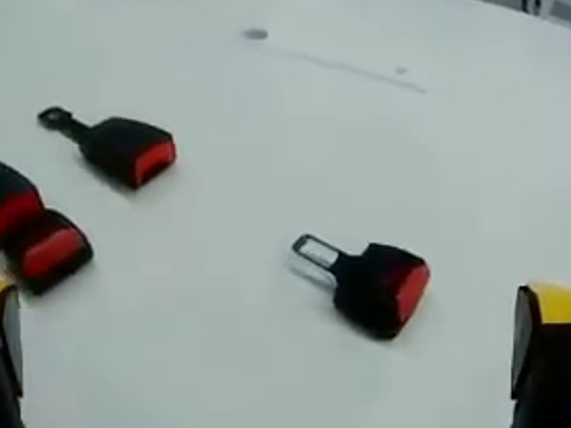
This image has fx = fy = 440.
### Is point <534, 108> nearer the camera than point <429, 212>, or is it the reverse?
point <429, 212>

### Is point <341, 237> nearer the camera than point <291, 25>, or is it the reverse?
point <341, 237>

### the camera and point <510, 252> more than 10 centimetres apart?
yep

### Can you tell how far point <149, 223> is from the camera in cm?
31.5

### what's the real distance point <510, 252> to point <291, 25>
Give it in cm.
53.5

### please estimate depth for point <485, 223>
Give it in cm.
35.3

